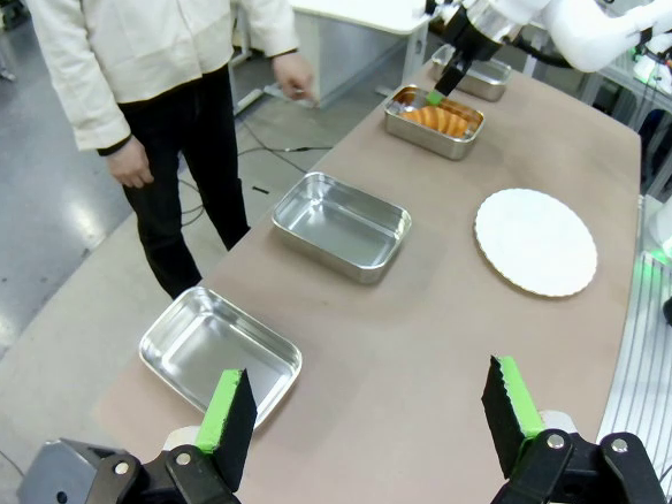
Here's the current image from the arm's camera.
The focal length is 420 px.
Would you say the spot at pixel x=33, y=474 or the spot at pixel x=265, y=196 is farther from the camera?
The spot at pixel x=265, y=196
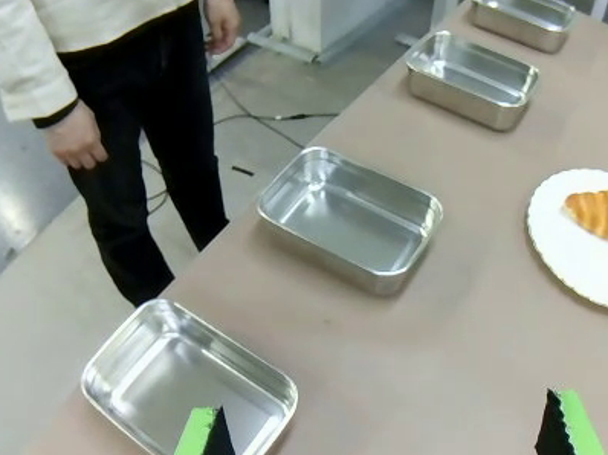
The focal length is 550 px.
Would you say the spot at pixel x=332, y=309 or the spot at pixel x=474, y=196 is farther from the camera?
The spot at pixel x=474, y=196
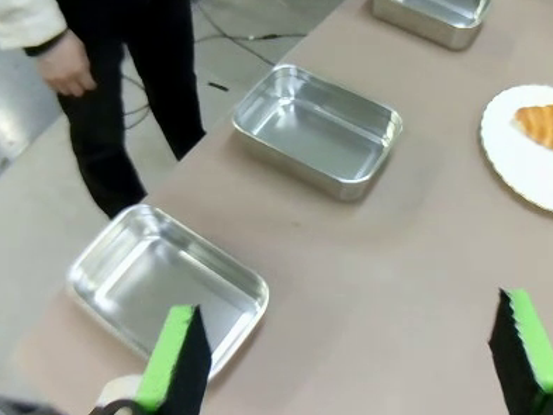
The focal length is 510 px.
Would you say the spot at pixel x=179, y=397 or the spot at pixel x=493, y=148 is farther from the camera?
The spot at pixel x=493, y=148
